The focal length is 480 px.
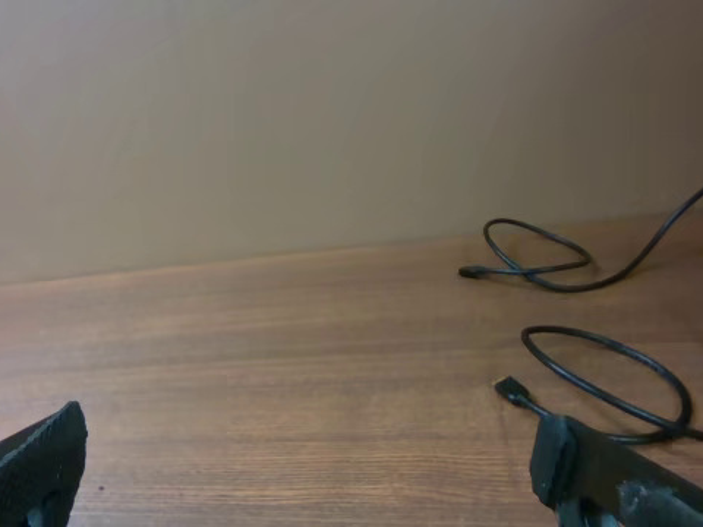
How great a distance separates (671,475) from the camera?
73 millimetres

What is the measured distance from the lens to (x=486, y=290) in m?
0.50

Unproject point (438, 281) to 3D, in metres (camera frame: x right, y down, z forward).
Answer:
(0.094, 0.020, 0.529)

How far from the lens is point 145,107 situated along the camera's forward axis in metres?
0.57

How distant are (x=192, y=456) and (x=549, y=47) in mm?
539

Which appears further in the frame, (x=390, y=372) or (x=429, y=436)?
(x=390, y=372)

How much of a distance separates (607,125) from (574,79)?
0.223ft

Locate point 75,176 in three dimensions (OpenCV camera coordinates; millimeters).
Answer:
(-373, -118, 613)

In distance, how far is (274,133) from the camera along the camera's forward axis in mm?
582

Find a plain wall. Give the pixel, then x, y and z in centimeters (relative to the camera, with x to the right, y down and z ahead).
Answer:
(292, 119), at (-7.3, -17.5, 57.3)

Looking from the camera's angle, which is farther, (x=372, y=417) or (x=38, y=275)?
(x=38, y=275)

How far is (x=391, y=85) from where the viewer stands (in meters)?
0.55

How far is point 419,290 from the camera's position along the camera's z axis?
1.699ft

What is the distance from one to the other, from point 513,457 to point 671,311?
0.23m

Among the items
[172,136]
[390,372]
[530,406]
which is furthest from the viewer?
[172,136]

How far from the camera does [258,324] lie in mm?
495

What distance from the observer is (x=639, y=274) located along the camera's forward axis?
49.3 cm

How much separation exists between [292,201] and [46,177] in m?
0.34
